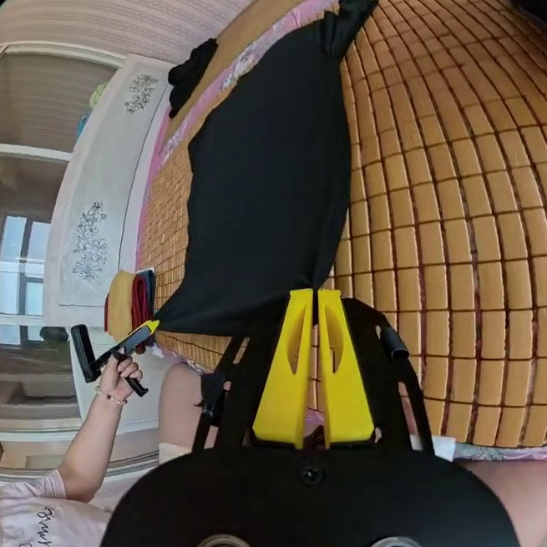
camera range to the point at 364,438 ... 5.0 cm.
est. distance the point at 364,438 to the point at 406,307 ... 15.2 cm.
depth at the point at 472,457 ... 12.2 cm.
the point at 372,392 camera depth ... 6.1 cm.
